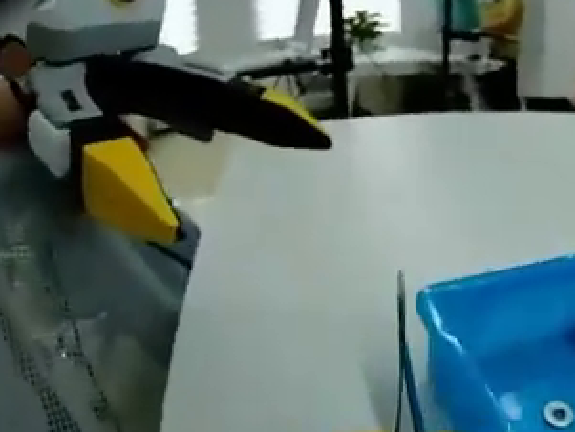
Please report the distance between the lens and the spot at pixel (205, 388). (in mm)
206 mm
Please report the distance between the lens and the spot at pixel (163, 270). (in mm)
290 mm
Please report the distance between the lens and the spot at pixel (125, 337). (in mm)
236 mm
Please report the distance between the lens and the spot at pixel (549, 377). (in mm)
162 mm
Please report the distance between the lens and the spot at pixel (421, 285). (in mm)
258 mm
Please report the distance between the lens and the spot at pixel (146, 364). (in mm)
236 mm
